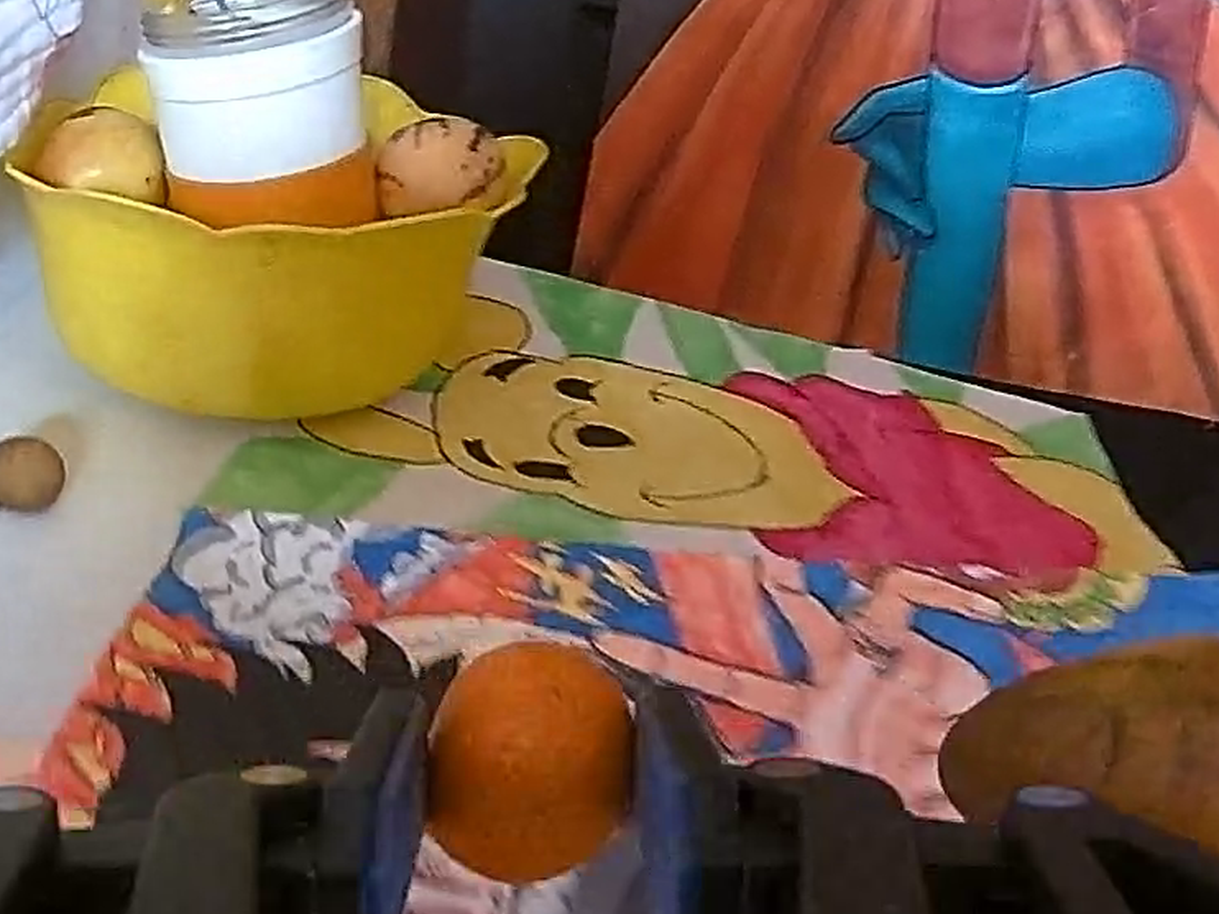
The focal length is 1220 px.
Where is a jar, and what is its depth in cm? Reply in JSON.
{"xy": [257, 68], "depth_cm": 40.7}
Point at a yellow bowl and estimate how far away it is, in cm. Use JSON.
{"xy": [202, 319], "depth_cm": 41.8}
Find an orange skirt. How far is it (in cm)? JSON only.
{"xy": [1188, 290], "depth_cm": 82.9}
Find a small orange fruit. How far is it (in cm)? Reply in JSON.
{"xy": [531, 758], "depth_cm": 14.8}
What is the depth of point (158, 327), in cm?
42.2
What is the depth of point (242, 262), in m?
0.399
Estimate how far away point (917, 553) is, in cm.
44.3
